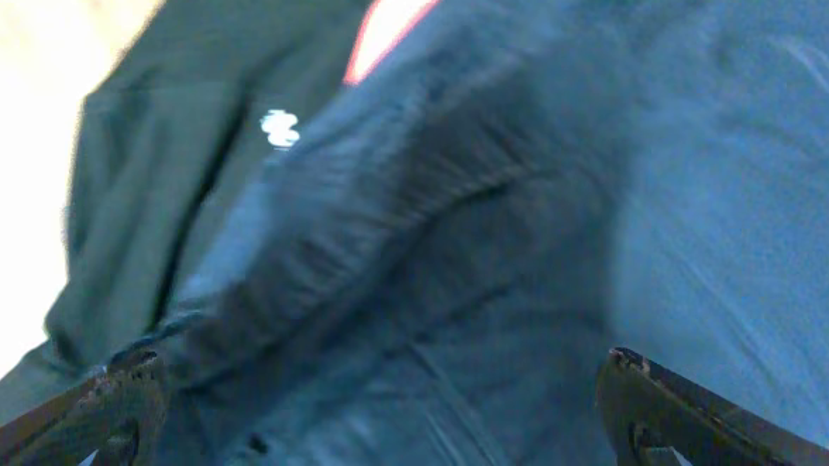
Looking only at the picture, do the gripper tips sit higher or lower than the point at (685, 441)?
In the picture, the gripper tips appear higher than the point at (685, 441).
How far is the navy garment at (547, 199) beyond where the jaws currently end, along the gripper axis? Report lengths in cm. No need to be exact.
13 cm forward.
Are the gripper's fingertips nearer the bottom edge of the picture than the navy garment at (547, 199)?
Yes.
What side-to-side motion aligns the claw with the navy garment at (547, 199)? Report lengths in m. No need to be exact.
Maybe 0.08 m right.
